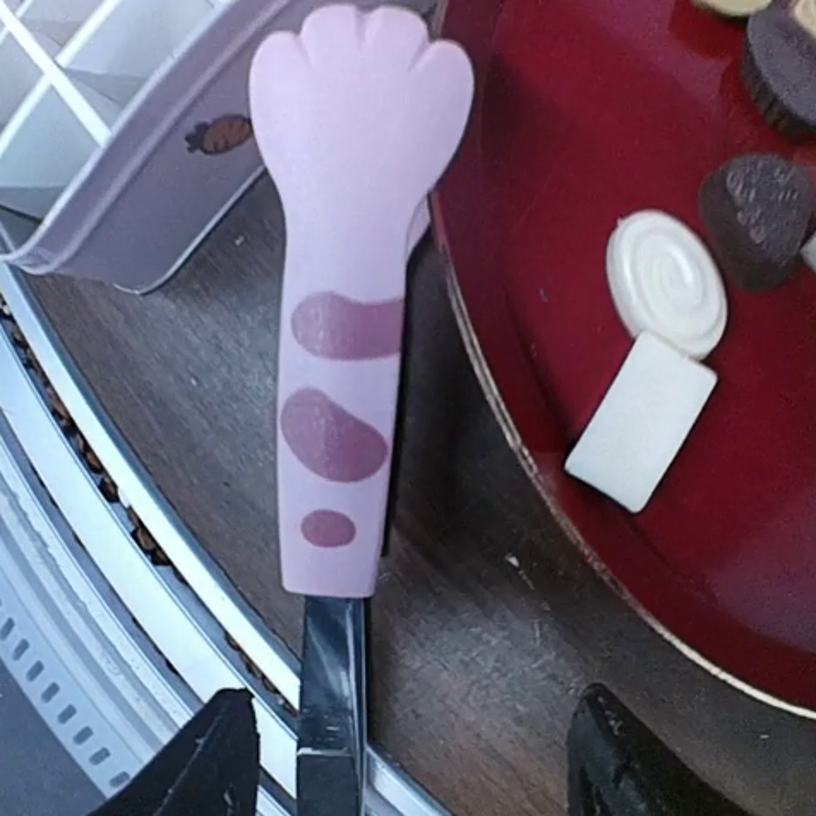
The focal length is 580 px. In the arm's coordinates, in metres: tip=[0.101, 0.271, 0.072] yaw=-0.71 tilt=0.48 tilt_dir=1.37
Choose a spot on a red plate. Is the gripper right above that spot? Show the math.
Red plate: at (782, 552)
Where the gripper would land: (465, 605)
Offset right in the image ≈ 0.088 m
Offset up in the image ≈ 0.014 m
Image right, in the arm's axes = (cos(yaw), sin(yaw)) = (cos(-0.71), sin(-0.71)) = (0.758, -0.652)
Image up, in the arm's axes = (-sin(yaw), cos(yaw)) = (0.652, 0.758)
Move = offset right × image right + offset up × image up = 0.088 × (0.758, -0.652) + 0.014 × (0.652, 0.758) = (0.076, -0.047) m
Goal = tip + move = (0.101, 0.271) + (0.076, -0.047) = (0.177, 0.224) m
Distance to move = √(0.076² + (-0.047)²) = 0.089 m
Lined up (within 0.02 m)? 0.089 ≥ 0.02, so no
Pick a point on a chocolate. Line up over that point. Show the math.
Chocolate: at (756, 198)
Where the gripper would land: (465, 605)
Offset right in the image ≈ 0.076 m
Offset up in the image ≈ 0.102 m
Image right, in the arm's axes = (cos(yaw), sin(yaw)) = (cos(-0.71), sin(-0.71)) = (0.758, -0.652)
Image up, in the arm's axes = (-sin(yaw), cos(yaw)) = (0.652, 0.758)
Move = offset right × image right + offset up × image up = 0.076 × (0.758, -0.652) + 0.102 × (0.652, 0.758) = (0.124, 0.028) m
Goal = tip + move = (0.101, 0.271) + (0.124, 0.028) = (0.225, 0.299) m
Distance to move = √(0.124² + 0.028²) = 0.127 m
Lined up already (within 0.02 m)? 0.127 ≥ 0.02, so no
